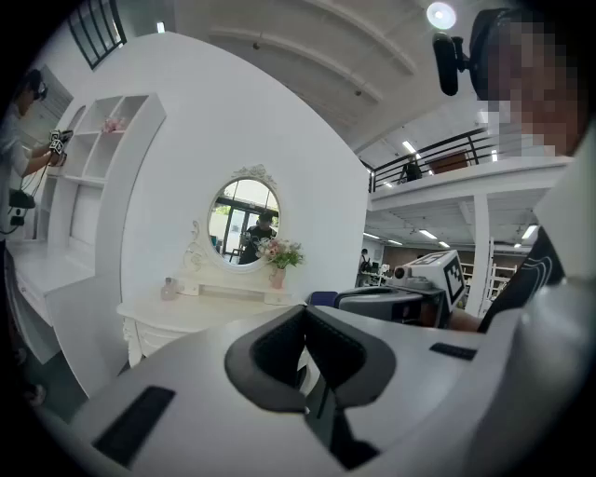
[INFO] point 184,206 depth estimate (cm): 70.5
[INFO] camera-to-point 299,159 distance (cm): 97.1
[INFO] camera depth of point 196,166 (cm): 70.8
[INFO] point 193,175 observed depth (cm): 70.8
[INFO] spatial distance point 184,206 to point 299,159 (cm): 84.3
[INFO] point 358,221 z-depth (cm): 125.6
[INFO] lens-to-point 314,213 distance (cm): 103.8
